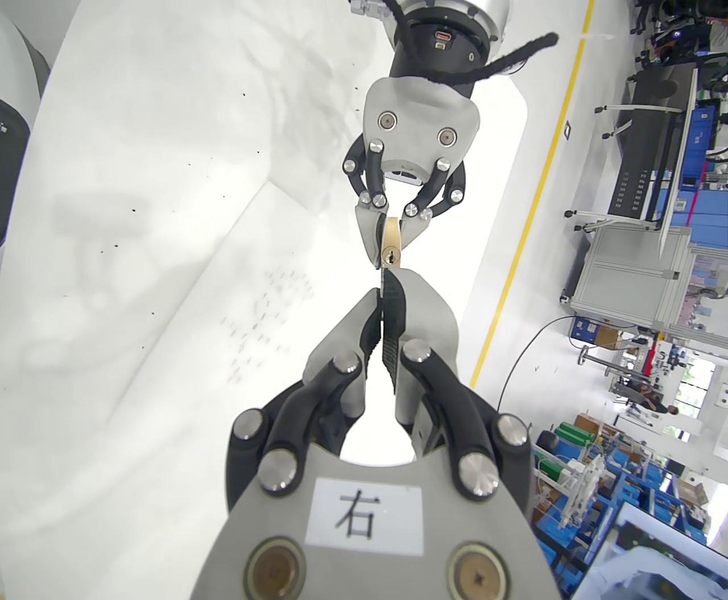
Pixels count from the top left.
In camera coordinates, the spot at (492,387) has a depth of 236.9 cm.
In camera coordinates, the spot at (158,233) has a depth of 23.8 cm.
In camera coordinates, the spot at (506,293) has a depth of 216.4 cm.
